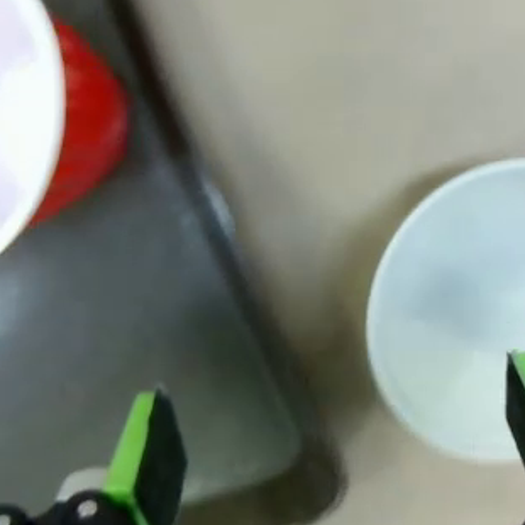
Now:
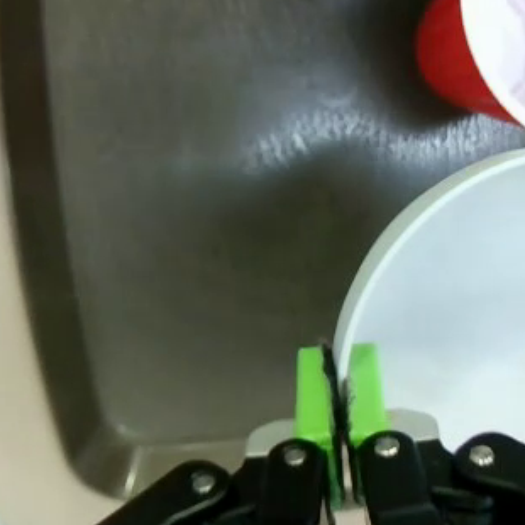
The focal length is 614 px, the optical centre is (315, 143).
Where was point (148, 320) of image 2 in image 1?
out of view
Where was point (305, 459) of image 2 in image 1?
on the gripper
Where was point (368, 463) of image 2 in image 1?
on the gripper
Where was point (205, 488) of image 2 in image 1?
on the gripper
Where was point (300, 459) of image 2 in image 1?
on the gripper
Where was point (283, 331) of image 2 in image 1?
[6, 439]
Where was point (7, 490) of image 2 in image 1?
out of view
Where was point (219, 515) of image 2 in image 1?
on the gripper
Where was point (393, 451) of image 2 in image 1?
on the gripper
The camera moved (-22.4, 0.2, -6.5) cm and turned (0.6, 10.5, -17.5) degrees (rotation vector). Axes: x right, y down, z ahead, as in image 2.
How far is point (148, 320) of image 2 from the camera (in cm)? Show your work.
In image 1: out of view, so can't triangulate
Depth by eye ~ 27.8 cm
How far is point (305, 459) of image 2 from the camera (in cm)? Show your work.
In image 1: it moves with the camera, so can't triangulate
Depth by eye ~ 9.2 cm
